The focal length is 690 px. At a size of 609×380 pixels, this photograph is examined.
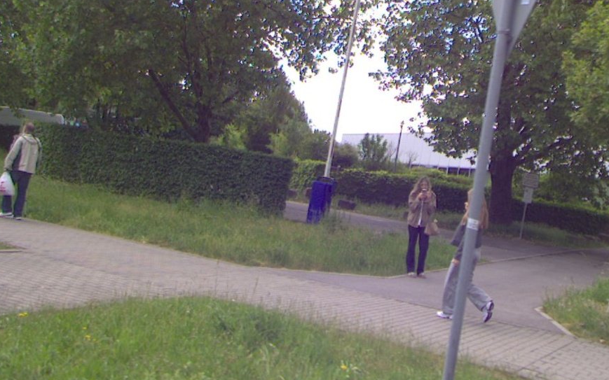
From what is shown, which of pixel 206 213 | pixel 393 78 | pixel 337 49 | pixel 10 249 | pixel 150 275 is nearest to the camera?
pixel 150 275

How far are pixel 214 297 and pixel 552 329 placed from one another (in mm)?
4210

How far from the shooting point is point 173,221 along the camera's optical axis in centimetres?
1395

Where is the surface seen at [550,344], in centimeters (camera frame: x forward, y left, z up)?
(742, -272, -165)

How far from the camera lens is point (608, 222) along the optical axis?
28.3 m

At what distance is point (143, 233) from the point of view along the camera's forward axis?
12960mm

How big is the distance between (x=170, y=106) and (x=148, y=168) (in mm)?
4965

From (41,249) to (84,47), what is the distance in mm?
9327

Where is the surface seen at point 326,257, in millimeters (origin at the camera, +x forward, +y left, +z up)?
(11743, -385, -1107)

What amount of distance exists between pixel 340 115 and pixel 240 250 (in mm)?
6741

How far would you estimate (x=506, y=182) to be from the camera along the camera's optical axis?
77.5 feet

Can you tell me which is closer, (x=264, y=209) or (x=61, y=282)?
(x=61, y=282)

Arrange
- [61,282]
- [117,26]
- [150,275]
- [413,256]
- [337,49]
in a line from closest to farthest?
[61,282]
[150,275]
[413,256]
[117,26]
[337,49]

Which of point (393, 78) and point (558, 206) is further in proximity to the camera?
point (558, 206)

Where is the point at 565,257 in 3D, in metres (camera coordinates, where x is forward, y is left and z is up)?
(18.32, -7.12, -1.77)

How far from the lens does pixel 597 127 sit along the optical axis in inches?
404

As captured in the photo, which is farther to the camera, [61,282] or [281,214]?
[281,214]

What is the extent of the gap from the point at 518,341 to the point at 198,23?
49.6 feet

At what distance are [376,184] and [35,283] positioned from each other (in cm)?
2335

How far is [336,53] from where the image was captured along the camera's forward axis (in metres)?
28.0

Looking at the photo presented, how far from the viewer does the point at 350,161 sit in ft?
108

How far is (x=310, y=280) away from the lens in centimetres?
1037

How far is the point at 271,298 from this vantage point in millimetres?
8133
